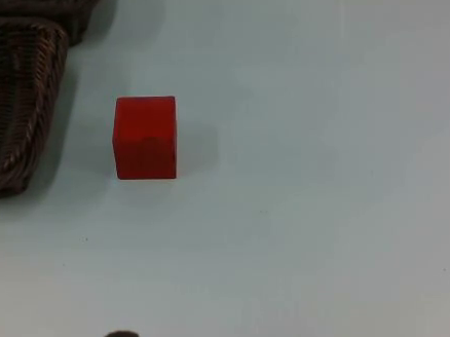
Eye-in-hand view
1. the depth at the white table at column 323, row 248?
I'd estimate 46.8cm.
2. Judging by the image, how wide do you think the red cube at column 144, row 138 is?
I'd say 4.9cm.
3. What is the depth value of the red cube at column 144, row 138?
About 48.2cm.
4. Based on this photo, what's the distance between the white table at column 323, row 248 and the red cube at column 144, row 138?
Close to 15.9cm.
